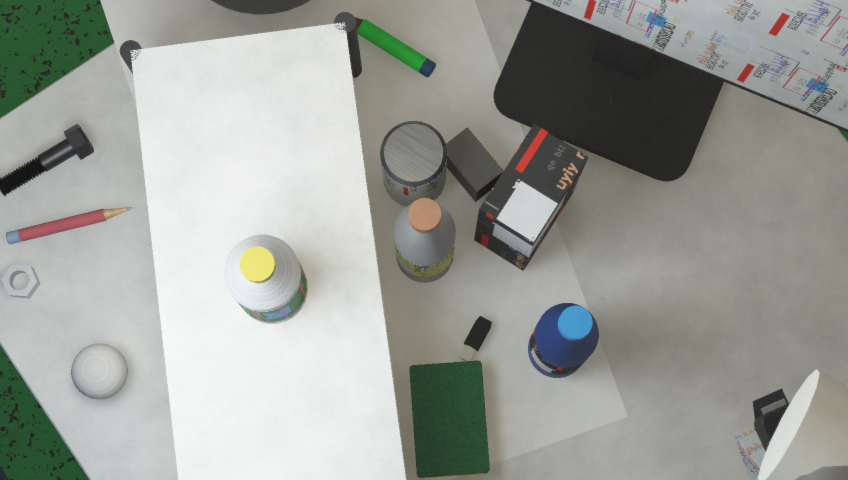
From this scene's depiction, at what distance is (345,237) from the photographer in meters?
1.650

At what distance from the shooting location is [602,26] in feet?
5.548

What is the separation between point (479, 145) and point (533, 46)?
139 millimetres

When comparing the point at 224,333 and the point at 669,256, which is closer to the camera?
the point at 224,333

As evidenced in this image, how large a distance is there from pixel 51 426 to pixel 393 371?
2.874 ft

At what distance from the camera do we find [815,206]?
182.9cm

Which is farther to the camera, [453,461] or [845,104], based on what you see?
[453,461]

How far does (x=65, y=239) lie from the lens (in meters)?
1.824

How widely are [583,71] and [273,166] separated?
37.6 centimetres

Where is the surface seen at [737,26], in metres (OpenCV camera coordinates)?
(0.276, -0.188, 1.537)

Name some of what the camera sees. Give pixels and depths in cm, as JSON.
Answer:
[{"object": "plug", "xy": [475, 338], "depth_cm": 179.2}, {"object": "bottle", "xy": [563, 340], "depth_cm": 161.0}]

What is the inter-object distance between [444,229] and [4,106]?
1145mm

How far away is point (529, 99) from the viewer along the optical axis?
1.838 metres

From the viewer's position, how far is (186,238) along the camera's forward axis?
5.413 ft

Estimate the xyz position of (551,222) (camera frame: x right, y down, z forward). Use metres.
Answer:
(0.128, -0.018, 1.751)

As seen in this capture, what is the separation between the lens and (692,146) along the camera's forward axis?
182.9 cm

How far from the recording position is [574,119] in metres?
1.834
